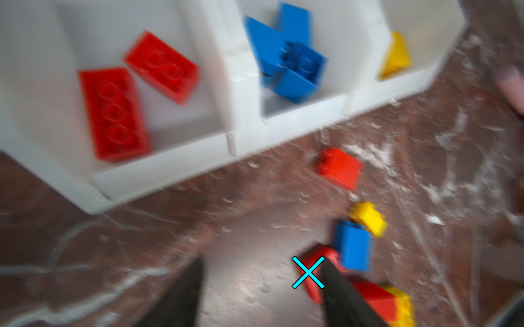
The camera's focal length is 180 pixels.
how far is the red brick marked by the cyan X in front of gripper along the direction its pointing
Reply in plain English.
That'd be 52 millimeters.
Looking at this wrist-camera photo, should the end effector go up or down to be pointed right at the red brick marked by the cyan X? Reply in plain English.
I'd say down.
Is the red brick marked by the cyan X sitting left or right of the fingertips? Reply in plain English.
Right!
